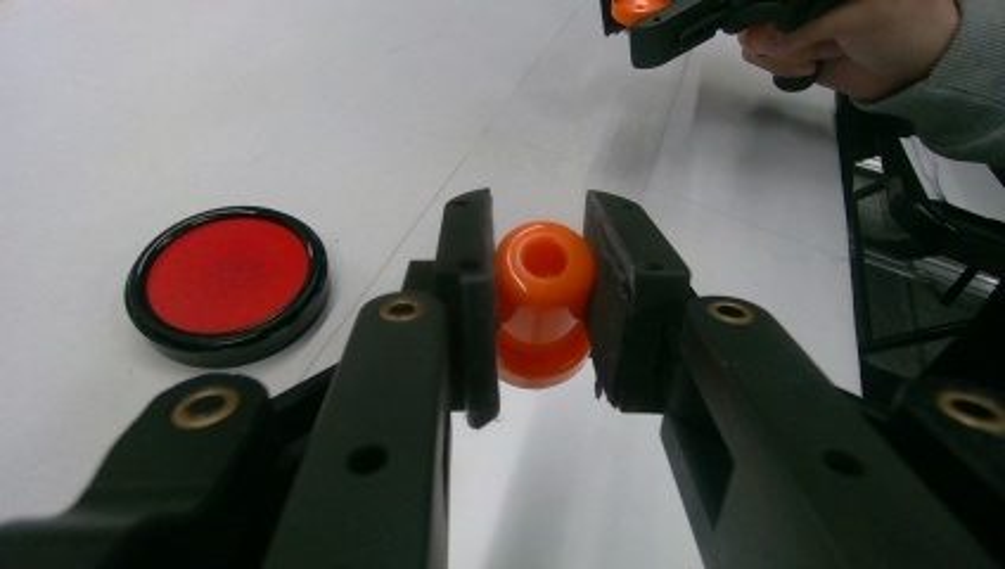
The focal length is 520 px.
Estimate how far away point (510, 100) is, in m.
0.308
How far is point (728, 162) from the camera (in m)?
0.298
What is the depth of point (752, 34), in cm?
25.3
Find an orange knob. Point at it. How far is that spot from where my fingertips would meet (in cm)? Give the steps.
Where the fingertips would meet: at (525, 262), depth: about 10.8 cm
Orange knob: at (546, 269), depth: about 10.0 cm
Forward = object depth - fingertip depth = 10.0 - 10.8 = -0.8 cm
Right of the fingertips: about 0.4 cm
Down from the fingertips: about 0.2 cm
Straight-line distance = sqrt(forward^2 + right^2 + down^2) = sqrt((-0.8)^2 + 0.4^2 + 0.2^2) = 0.9 cm
